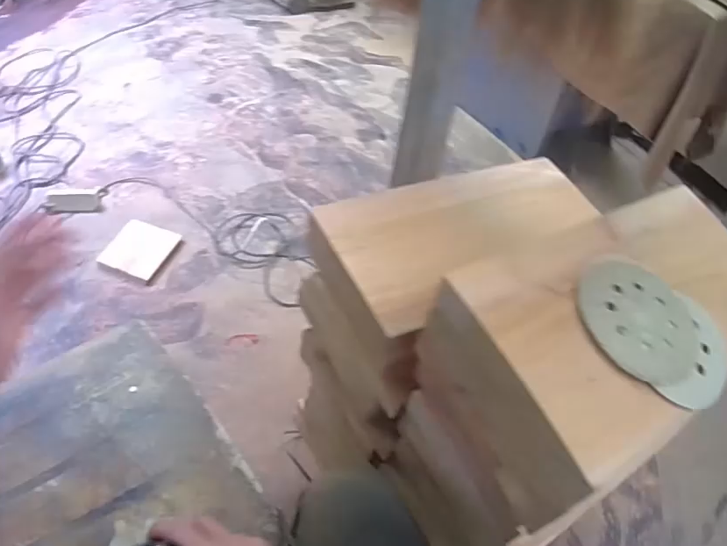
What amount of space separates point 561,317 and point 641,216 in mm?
206

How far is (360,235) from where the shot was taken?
60.5cm

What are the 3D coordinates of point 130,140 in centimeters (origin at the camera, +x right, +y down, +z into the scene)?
(-79.9, -48.5, 173.7)

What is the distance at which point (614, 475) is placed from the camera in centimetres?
33.3

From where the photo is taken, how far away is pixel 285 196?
5.184 ft

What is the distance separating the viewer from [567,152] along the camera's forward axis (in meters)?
2.033

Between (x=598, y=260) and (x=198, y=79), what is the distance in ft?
6.631

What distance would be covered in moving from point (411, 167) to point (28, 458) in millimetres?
673

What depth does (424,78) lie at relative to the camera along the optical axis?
2.142ft

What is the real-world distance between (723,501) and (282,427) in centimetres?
128.3

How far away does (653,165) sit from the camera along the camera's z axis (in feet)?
5.962

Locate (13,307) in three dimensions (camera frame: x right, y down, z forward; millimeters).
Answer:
(-285, 23, 374)

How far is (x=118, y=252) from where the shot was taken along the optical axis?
131.5cm

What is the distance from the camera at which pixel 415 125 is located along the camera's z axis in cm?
71.9

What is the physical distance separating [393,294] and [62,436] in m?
0.483

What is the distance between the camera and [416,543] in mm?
560

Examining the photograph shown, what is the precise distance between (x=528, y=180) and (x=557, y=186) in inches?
1.87

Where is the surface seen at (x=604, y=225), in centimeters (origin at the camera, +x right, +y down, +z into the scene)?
(24.1, -5.1, 49.5)
